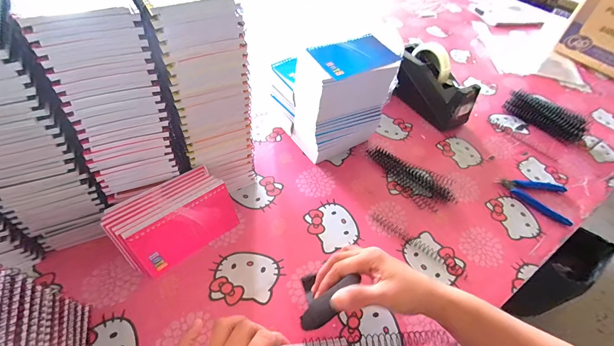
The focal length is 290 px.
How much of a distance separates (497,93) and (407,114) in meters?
0.26

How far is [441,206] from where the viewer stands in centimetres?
48.6

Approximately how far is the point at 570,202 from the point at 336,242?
427mm

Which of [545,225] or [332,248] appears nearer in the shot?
[332,248]

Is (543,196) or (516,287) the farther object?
(543,196)

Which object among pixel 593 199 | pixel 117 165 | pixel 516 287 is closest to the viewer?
pixel 117 165

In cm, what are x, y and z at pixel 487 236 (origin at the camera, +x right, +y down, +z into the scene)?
(28.2, 9.9, 46.1)

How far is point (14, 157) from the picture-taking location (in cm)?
29.6

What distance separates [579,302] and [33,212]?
71.16 inches

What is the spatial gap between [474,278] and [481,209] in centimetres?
13.2

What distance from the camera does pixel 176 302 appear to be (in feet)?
1.21

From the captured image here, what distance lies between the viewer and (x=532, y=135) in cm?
62.4

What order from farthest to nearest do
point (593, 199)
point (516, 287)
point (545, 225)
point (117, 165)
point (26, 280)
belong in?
point (593, 199)
point (545, 225)
point (516, 287)
point (117, 165)
point (26, 280)

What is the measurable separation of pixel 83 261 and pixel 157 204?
0.14 m

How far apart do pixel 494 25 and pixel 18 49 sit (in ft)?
3.95

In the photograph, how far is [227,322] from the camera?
0.27 metres

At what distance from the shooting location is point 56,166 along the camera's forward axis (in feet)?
1.05

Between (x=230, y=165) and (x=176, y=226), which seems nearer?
(x=176, y=226)

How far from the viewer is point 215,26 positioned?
306mm

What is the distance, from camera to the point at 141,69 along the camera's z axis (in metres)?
0.30

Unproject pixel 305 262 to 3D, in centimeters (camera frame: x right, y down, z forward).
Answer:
(-0.1, 12.5, 41.5)

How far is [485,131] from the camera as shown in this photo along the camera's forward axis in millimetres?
635

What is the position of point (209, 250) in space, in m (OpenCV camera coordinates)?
(-0.137, 0.108, 0.413)
